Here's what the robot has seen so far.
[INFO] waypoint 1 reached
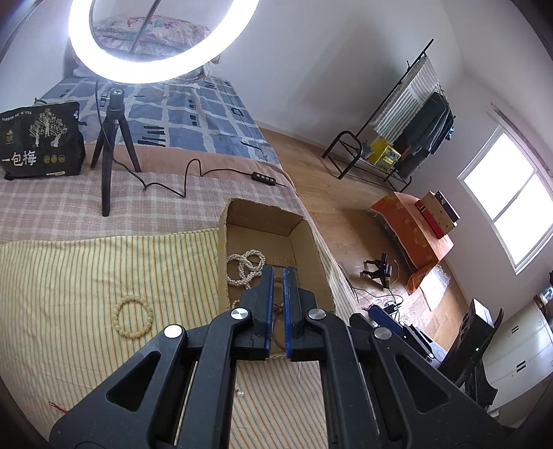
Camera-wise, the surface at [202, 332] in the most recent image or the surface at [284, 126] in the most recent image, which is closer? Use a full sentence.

Comparing how far the surface at [202, 332] in the most recent image and the surface at [284, 126] in the most recent image are from the camera, the nearer is the surface at [202, 332] in the most recent image.

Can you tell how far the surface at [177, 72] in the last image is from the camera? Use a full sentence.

From the lens, the surface at [177, 72] in the last image is about 21.4 cm away.

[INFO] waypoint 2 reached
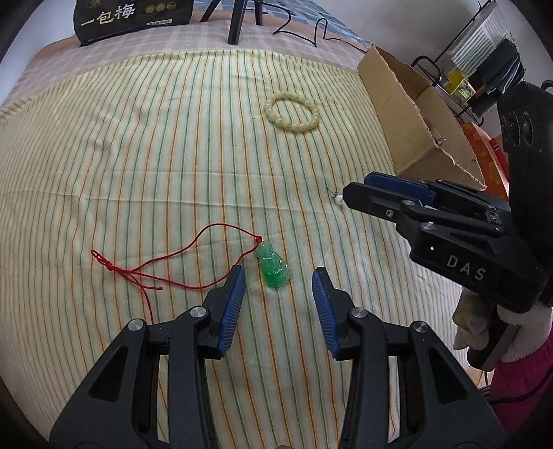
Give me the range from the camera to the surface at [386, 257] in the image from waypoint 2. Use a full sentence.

The camera is separated from the surface at [386, 257] in the image from waypoint 2 by 16.4 cm.

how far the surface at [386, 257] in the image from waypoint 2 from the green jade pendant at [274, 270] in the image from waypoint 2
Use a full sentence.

The 3D distance between the surface at [386, 257] in the image from waypoint 2 and the green jade pendant at [274, 270] in the image from waypoint 2 comes to 10.1 cm.

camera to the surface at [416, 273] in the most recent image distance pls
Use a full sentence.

The camera sees the surface at [416, 273] in the most recent image at a depth of 16.8 cm.

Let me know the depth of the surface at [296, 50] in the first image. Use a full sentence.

Seen from the camera, the surface at [296, 50] in the first image lies at a depth of 123.4 cm.

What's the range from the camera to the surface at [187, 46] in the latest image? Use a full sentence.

The surface at [187, 46] in the latest image appears at a camera distance of 19.8 cm.

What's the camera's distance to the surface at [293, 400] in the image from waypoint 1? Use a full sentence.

The surface at [293, 400] in the image from waypoint 1 appears at a camera distance of 23.0 cm.

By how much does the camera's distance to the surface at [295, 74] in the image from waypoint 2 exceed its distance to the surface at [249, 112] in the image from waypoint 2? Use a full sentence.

With the surface at [249, 112] in the image from waypoint 2 set to zero depth, the surface at [295, 74] in the image from waypoint 2 sits at 4.9 cm.

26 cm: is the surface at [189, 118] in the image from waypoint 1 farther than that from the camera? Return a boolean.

true

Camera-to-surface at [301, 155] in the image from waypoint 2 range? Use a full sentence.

The image puts the surface at [301, 155] in the image from waypoint 2 at a depth of 17.2 cm.

